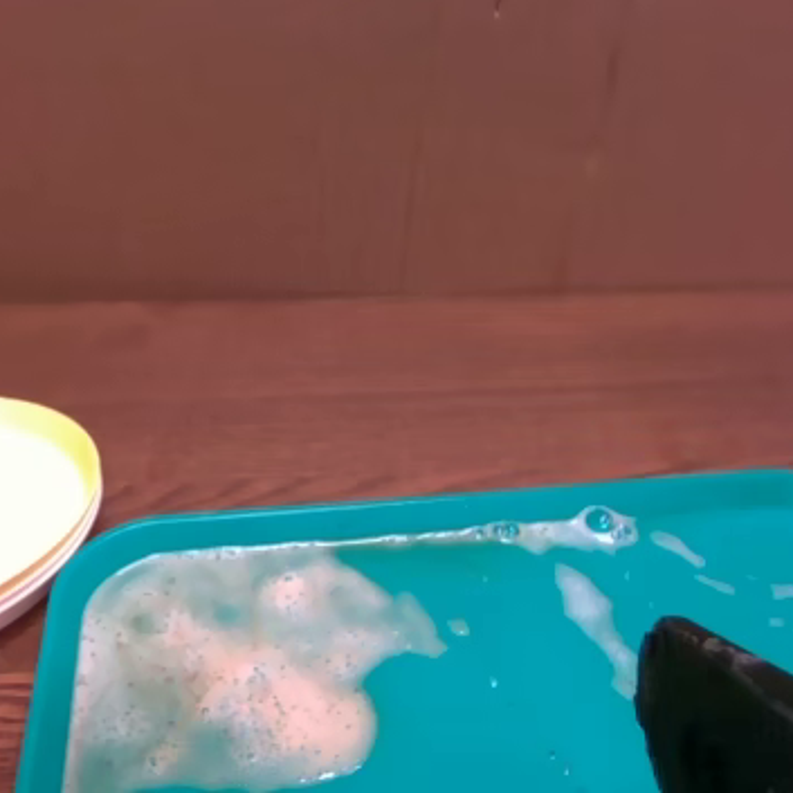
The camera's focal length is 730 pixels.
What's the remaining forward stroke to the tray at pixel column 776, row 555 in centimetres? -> 21.4
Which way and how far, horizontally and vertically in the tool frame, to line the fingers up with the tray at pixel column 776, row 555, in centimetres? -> right 24.0, then down 15.7
